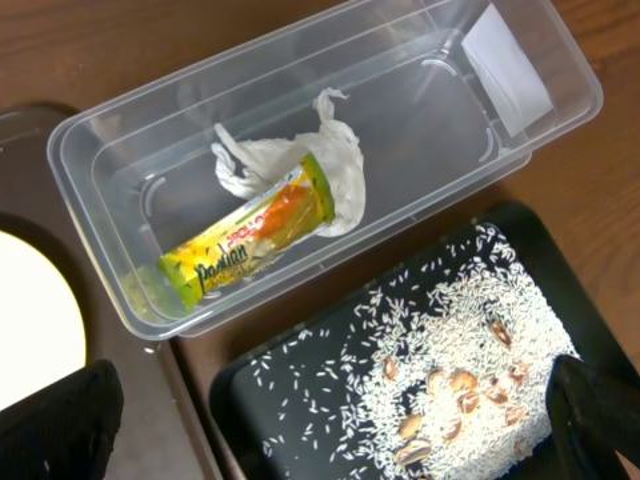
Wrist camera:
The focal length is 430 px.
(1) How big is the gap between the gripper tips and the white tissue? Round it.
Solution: 10 inches
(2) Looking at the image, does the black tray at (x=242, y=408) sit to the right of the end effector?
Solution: no
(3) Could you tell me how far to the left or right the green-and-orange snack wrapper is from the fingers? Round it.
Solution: left: 3 inches
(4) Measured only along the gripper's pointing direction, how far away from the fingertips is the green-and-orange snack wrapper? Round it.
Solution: 8 inches
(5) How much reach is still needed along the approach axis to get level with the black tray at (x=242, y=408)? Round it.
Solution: 6 inches
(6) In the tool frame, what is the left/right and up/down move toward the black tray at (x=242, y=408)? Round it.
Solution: left: 2 inches, then down: 7 inches
